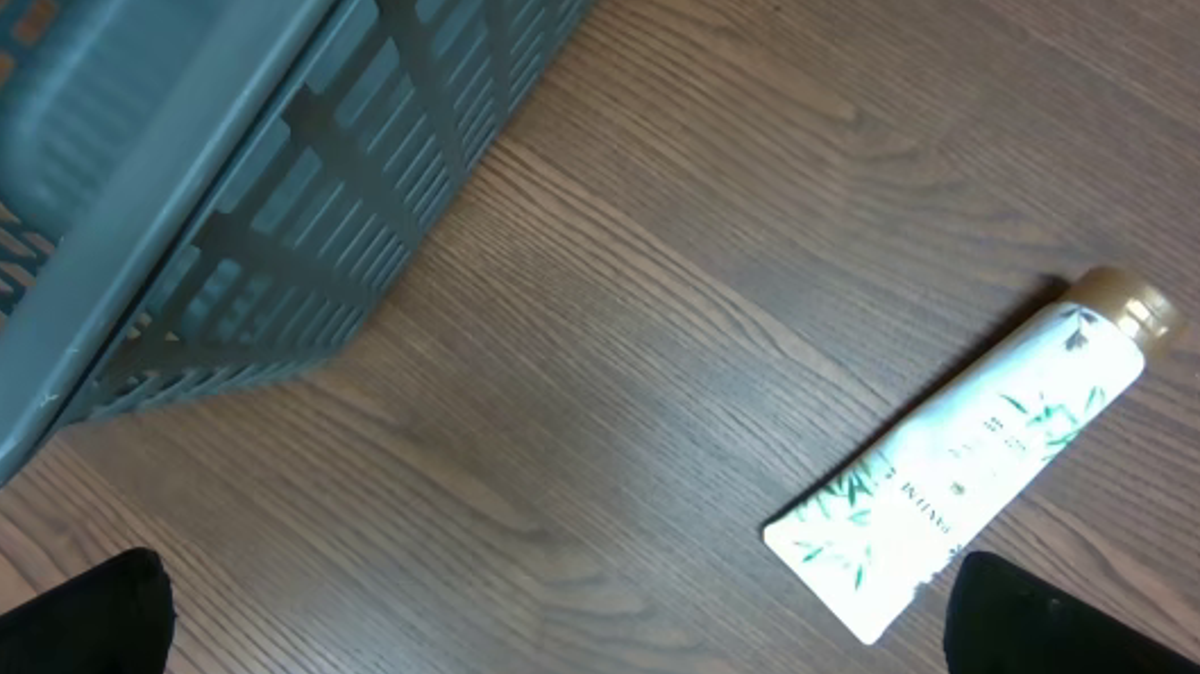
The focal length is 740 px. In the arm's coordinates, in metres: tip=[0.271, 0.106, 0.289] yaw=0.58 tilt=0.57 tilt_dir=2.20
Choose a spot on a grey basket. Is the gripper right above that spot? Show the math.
Grey basket: pixel (144, 184)
Where the gripper would land: (561, 464)
Error right in the image ≈ -0.078 m
Error up in the image ≈ 0.065 m
Image right, in the arm's axes = (cos(yaw), sin(yaw)) = (cos(0.58), sin(0.58)) = (0.836, 0.548)
Image up, in the arm's axes = (-sin(yaw), cos(yaw)) = (-0.548, 0.836)
Move = error right · image right + error up · image up = -0.078 · (0.836, 0.548) + 0.065 · (-0.548, 0.836) = (-0.101, 0.012) m
Goal = tip + move = (0.271, 0.106) + (-0.101, 0.012) = (0.170, 0.118) m
Distance to move = √((-0.101)² + 0.012²) = 0.102 m
Lined up (within 0.02 m)? 0.102 ≥ 0.02, so no
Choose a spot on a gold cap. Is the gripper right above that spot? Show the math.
Gold cap: pixel (1112, 289)
Where the gripper would land: (561, 464)
Error right in the image ≈ 0.262 m
Error up in the image ≈ 0.088 m
Image right, in the arm's axes = (cos(yaw), sin(yaw)) = (cos(0.58), sin(0.58)) = (0.836, 0.548)
Image up, in the arm's axes = (-sin(yaw), cos(yaw)) = (-0.548, 0.836)
Move = error right · image right + error up · image up = 0.262 · (0.836, 0.548) + 0.088 · (-0.548, 0.836) = (0.171, 0.217) m
Goal = tip + move = (0.271, 0.106) + (0.171, 0.217) = (0.442, 0.323) m
Distance to move = √(0.171² + 0.217²) = 0.276 m
Lined up (within 0.02 m)? 0.276 ≥ 0.02, so no
